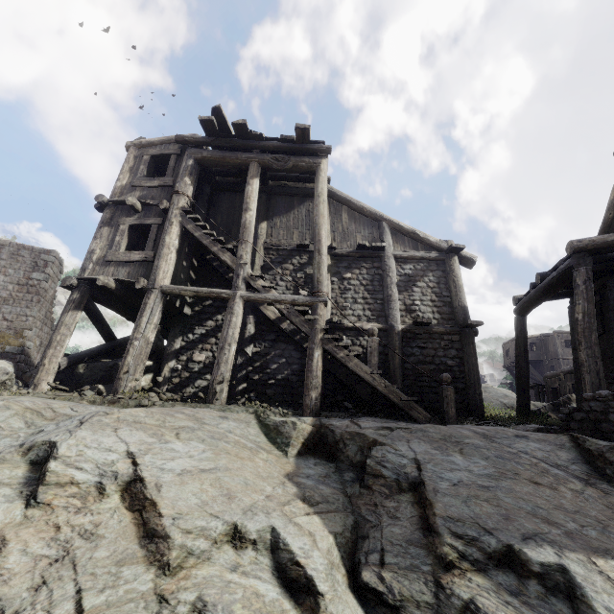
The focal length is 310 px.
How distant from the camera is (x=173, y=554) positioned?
3016 mm

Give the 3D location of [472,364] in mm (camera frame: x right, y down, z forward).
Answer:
(5403, 1864, 10023)

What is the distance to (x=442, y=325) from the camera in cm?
1054

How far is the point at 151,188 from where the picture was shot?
401 inches

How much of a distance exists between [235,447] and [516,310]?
12.6 meters

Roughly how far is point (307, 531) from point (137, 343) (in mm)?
6373

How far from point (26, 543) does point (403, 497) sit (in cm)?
448

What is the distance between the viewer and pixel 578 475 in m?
4.37

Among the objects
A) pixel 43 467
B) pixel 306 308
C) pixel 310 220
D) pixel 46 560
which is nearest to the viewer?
pixel 46 560

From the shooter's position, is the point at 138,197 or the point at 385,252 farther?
the point at 385,252

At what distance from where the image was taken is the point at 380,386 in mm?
7762

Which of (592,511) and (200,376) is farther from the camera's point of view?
(200,376)

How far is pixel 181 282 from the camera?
32.9 feet

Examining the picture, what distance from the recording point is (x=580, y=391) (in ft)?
37.8

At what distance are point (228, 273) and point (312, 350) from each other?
483cm

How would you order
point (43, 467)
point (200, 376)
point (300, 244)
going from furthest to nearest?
point (300, 244) → point (200, 376) → point (43, 467)

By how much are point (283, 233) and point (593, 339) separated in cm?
996

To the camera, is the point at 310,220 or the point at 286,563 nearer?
the point at 286,563

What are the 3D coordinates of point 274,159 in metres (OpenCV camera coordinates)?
(-1.08, -4.94, 10.29)

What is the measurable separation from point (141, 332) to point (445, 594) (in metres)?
7.97

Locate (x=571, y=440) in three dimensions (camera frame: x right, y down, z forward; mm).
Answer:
(4271, 2163, 4961)

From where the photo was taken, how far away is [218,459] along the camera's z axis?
4.45m

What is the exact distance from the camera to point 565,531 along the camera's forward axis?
3.44 meters
